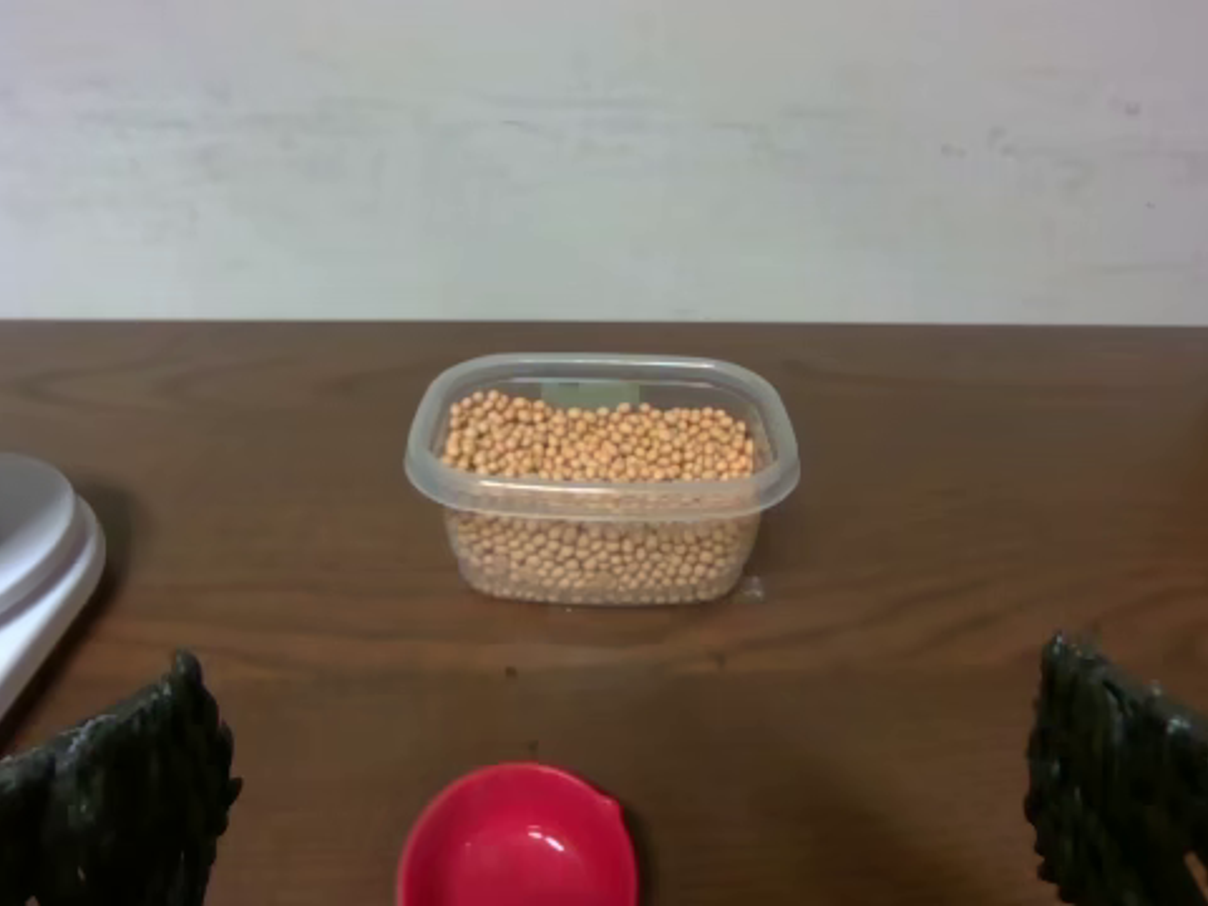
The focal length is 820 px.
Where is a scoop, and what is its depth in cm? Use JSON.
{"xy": [514, 841], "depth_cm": 24.0}
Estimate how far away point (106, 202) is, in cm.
53.8
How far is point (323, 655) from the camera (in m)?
0.322
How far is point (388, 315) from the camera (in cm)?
59.4
